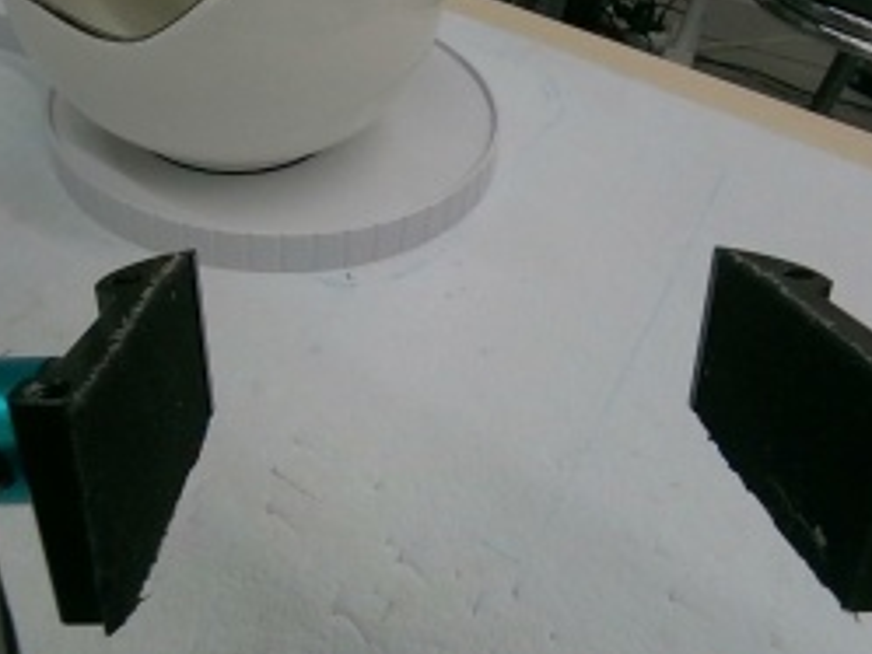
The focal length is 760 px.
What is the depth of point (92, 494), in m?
0.08
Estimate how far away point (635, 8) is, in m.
1.86
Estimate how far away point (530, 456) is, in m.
0.20
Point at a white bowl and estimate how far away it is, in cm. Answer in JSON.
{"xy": [229, 36], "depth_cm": 18.9}
